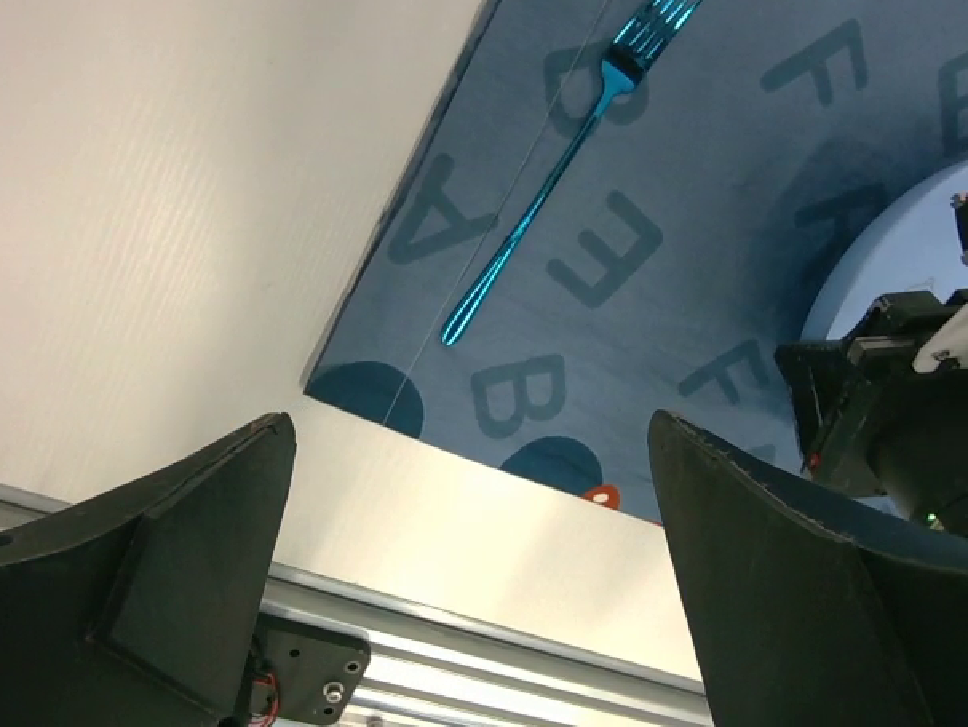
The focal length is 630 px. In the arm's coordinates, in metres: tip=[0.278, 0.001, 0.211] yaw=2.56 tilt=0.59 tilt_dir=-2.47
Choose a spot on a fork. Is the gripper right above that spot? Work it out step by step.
Fork: pixel (650, 31)
Where the gripper would land: (398, 271)
Error right in the image ≈ 0.130 m
Error up in the image ≈ 0.117 m
Image right, in the arm's axes = (cos(yaw), sin(yaw)) = (cos(2.56), sin(2.56)) = (-0.836, 0.549)
Image up, in the arm's axes = (-sin(yaw), cos(yaw)) = (-0.549, -0.836)
Move = error right × image right + error up × image up = 0.130 × (-0.836, 0.549) + 0.117 × (-0.549, -0.836) = (-0.173, -0.026) m
New position = tip + move = (0.278, 0.001) + (-0.173, -0.026) = (0.105, -0.025) m
Distance to move = √((-0.173)² + (-0.026)²) = 0.175 m
Lined up (within 0.02 m)? 0.175 ≥ 0.02, so no
